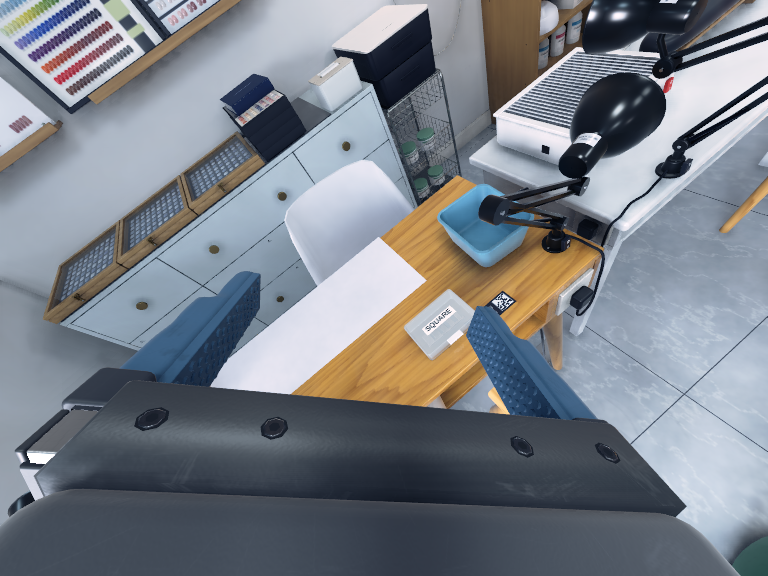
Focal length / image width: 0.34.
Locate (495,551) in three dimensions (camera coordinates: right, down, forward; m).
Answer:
(0.016, 0.038, 0.042)

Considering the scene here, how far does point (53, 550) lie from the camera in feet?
0.11

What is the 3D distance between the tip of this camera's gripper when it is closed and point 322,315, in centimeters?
57.0

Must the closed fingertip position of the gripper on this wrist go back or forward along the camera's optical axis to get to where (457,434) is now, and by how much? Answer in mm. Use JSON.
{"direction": "back", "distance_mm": 91}

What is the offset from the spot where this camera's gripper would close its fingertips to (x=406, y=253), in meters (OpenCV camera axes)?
(0.061, -0.093, 0.554)

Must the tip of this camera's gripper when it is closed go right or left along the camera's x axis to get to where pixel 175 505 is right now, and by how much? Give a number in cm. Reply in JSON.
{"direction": "left", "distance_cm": 2.2}

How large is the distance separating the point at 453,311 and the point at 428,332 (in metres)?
0.06

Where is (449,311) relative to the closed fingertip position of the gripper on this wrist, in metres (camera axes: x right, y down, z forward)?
(0.130, 0.035, 0.397)

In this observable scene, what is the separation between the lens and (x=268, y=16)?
3.709 ft

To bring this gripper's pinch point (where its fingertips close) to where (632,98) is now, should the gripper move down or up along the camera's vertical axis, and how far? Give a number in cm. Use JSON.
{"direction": "up", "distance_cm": 27.8}

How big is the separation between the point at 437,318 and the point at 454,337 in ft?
0.16

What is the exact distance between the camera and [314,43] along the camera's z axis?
4.122 ft

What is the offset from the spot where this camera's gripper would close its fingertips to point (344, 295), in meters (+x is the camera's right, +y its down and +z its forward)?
(-0.090, 0.008, 0.556)

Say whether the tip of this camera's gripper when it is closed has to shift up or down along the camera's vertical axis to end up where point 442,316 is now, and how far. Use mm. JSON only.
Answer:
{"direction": "down", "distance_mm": 44}

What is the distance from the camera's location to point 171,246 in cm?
107.5

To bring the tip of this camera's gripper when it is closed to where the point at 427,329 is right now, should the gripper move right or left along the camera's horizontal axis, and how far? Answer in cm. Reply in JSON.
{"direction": "right", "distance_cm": 8.8}

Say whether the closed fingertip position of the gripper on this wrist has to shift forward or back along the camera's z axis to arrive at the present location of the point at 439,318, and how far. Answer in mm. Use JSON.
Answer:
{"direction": "forward", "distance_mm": 397}

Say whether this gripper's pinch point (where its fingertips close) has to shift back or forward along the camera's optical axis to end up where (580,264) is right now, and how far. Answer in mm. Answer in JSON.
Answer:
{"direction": "forward", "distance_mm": 386}

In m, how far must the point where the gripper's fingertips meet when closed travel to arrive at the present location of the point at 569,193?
0.49
